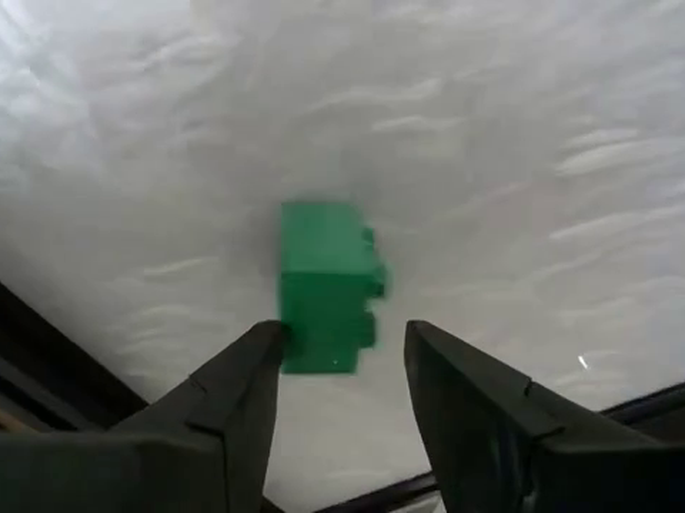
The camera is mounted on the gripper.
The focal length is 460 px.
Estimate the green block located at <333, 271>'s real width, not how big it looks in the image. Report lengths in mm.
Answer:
23 mm
